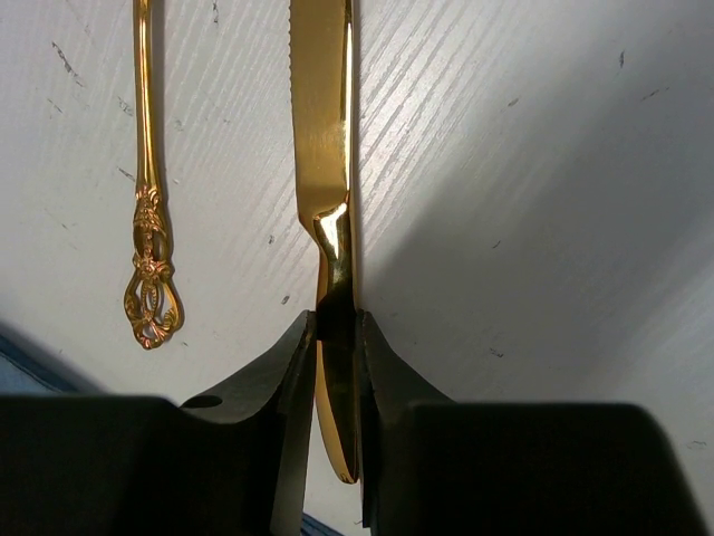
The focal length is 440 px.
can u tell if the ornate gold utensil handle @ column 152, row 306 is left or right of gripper left
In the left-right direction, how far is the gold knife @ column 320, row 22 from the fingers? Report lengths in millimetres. left 4
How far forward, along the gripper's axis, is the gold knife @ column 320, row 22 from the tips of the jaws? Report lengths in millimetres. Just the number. 46
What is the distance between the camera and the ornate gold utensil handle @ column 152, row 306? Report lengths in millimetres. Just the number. 168
